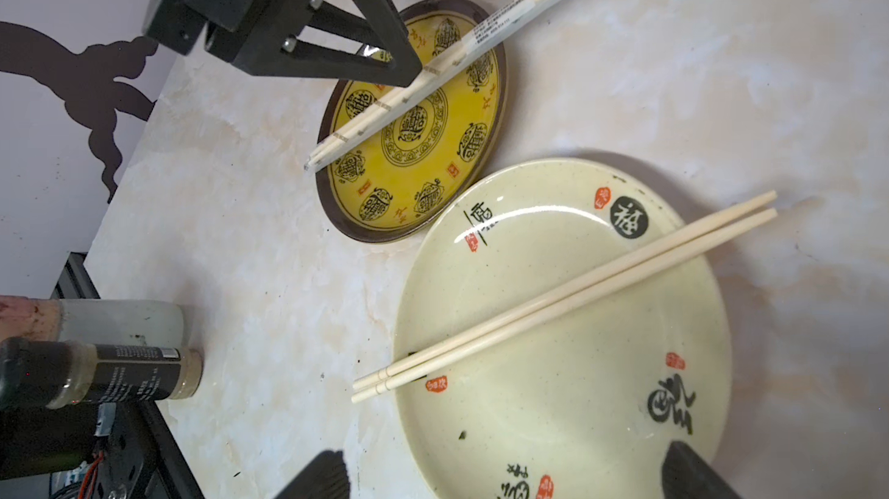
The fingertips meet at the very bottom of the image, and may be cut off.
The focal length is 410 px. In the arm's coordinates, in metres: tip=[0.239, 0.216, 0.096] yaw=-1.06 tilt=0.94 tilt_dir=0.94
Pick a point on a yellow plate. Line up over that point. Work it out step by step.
Yellow plate: at (385, 189)
Going straight down, the gripper lands at: (606, 444)
Error right in the picture ≈ -0.129 m
Error up in the picture ≈ 0.133 m
Picture right, in the arm's axes = (cos(yaw), sin(yaw)) = (cos(-1.06), sin(-1.06)) = (0.489, -0.872)
Picture up, in the arm's axes = (-sin(yaw), cos(yaw)) = (0.872, 0.489)
Move = error right * picture right + error up * picture up = -0.129 * (0.489, -0.872) + 0.133 * (0.872, 0.489) = (0.053, 0.178) m
New position = tip + move = (0.239, 0.216) + (0.053, 0.178) = (0.292, 0.394) m
Distance to move = sqrt(0.053^2 + 0.178^2) = 0.186 m
Lined up before moving (within 0.02 m)? 0.186 >= 0.02, so no
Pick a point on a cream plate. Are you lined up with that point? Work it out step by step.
Cream plate: at (543, 425)
Going straight down, the gripper lands at: (606, 444)
Error right in the picture ≈ -0.027 m
Error up in the picture ≈ 0.006 m
Picture right, in the arm's axes = (cos(yaw), sin(yaw)) = (cos(-1.06), sin(-1.06)) = (0.489, -0.872)
Picture up, in the arm's axes = (-sin(yaw), cos(yaw)) = (0.872, 0.489)
Move = error right * picture right + error up * picture up = -0.027 * (0.489, -0.872) + 0.006 * (0.872, 0.489) = (-0.008, 0.026) m
New position = tip + move = (0.239, 0.216) + (-0.008, 0.026) = (0.231, 0.242) m
Distance to move = sqrt((-0.008)^2 + 0.026^2) = 0.027 m
Lined up (within 0.02 m)? 0.027 >= 0.02, so no
